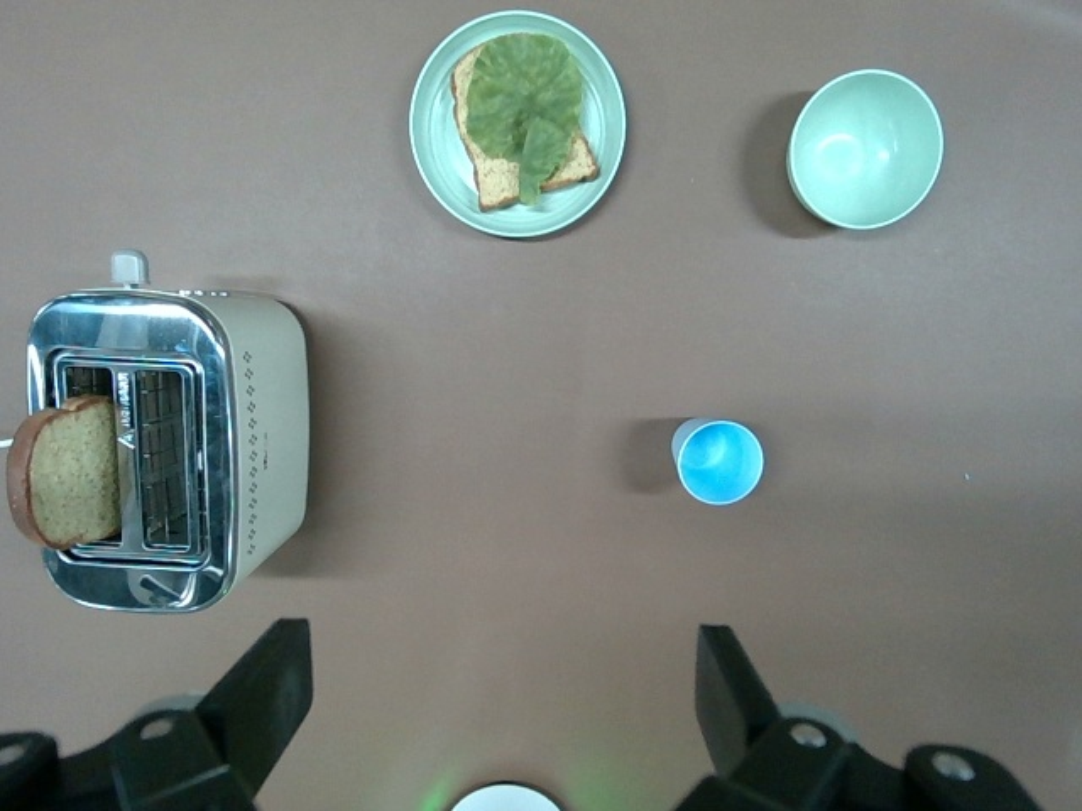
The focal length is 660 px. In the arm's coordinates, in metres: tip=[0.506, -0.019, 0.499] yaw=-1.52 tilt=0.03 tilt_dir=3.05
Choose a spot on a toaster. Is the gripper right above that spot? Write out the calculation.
Toaster: pixel (200, 370)
Where the gripper would land: (538, 415)
Gap right in the image ≈ -0.247 m
Gap up in the image ≈ 0.061 m
Image right, in the arm's axes = (cos(yaw), sin(yaw)) = (cos(-1.52), sin(-1.52)) = (0.051, -0.999)
Image up, in the arm's axes = (-sin(yaw), cos(yaw)) = (0.999, 0.051)
Move = gap right × image right + gap up × image up = -0.247 × (0.051, -0.999) + 0.061 × (0.999, 0.051) = (0.048, 0.250) m
Goal = tip + move = (0.506, -0.019) + (0.048, 0.250) = (0.554, 0.231) m
Distance to move = √(0.048² + 0.250²) = 0.255 m
Lined up (within 0.02 m)? 0.255 ≥ 0.02, so no
